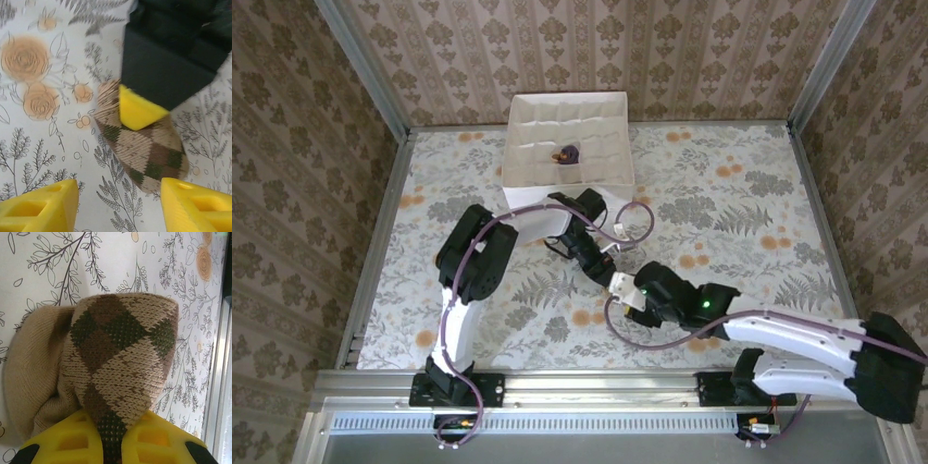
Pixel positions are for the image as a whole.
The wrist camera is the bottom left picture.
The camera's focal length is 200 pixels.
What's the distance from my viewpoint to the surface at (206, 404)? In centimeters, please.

roughly 23.9 centimeters

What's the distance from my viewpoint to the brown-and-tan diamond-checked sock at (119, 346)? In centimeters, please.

roughly 7.2 centimeters

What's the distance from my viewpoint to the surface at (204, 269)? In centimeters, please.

roughly 23.3 centimeters

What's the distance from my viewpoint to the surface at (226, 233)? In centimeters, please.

roughly 27.9 centimeters

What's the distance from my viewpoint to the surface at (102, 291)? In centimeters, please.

roughly 12.8 centimeters

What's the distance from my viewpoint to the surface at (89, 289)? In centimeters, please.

roughly 12.1 centimeters

